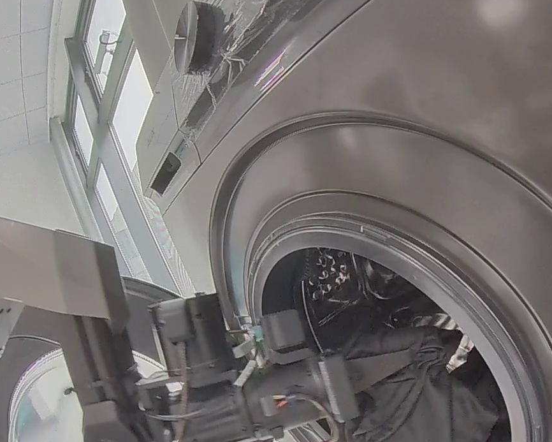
Which one's nearer, the spot at 101,126 or the spot at 334,67?
Answer: the spot at 334,67
Nearer to camera: the spot at 457,192, or the spot at 470,32?
Answer: the spot at 470,32
need distance the spot at 101,126 to the spot at 457,192
Use m.
Answer: around 3.021 m
Compute the depth of the spot at 430,37 in camera coordinates. Use m.
Answer: around 0.129 m
I'd like to know which is nearer the camera: the spot at 489,186 or the spot at 364,175.
Answer: the spot at 489,186
Measure the spot at 334,67 to the spot at 430,37, straight line. Use m.
Answer: around 0.057 m
Estimate the true distance between the spot at 489,186 and the spot at 364,175. Use m.
Answer: around 0.074 m
